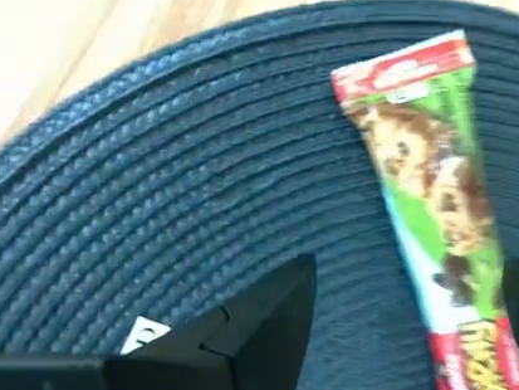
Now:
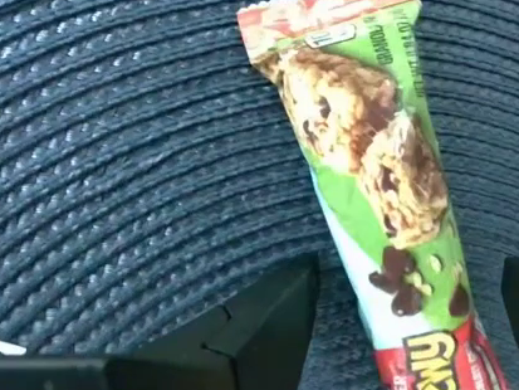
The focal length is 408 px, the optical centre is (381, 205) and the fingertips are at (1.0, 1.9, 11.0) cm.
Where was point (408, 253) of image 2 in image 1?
[464, 258]
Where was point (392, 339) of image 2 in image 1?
[448, 325]
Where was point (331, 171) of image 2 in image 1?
[405, 196]
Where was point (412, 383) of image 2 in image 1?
[461, 360]
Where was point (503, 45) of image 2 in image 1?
out of view
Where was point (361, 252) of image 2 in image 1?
[427, 257]
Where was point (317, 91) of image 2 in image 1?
[397, 136]
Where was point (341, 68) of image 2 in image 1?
[416, 119]
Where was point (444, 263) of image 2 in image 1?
[489, 267]
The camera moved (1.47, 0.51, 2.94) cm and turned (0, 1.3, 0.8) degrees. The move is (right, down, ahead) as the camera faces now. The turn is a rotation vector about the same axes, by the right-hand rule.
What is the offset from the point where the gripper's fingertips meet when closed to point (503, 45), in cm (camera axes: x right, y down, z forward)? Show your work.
Match in image 1: out of view, so can't triangulate
Depth ≈ 11.6 cm
Right of the camera = (x - centre x) · depth / focal length = (503 - 381) · 11.6 / 408 = 3.5 cm
Down from the camera = (y - centre y) · depth / focal length = (45 - 205) · 11.6 / 408 = -4.5 cm
From the fingertips = (right, down, depth) - fingertips = (3.5, -4.5, 11.6) - (1.0, 1.9, 11.0) = (2.5, -6.4, 0.6) cm
Would the fingertips close on that exact spot? no
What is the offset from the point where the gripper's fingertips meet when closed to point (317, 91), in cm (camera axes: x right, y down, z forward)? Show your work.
Match in image 1: (397, 136)
Lens distortion: small
Without the rotation = (397, 136) rotated by (0, -1.3, -0.8) degrees = (387, 136)
Parallax in x = 387 - 317 = 70 px
Pixels from centre = 387 - 381 = 6 px
Depth = (focal length · move right - pixels from centre · move ahead) / parallax = (408 · 1.47 - 6 · 2.94) / 70 = (599.76 - 17.64) / 70 = 582.12 / 70 = 8.3 cm
Right of the camera = (x - centre x) · depth / focal length = (317 - 381) · 8.3 / 408 = -1.3 cm
Down from the camera = (y - centre y) · depth / focal length = (91 - 205) · 8.3 / 408 = -2.3 cm
From the fingertips = (right, down, depth) - fingertips = (-1.3, -2.3, 8.3) - (1.0, 1.9, 11.0) = (-2.3, -4.2, -2.7) cm
Would the fingertips close on that exact spot? no
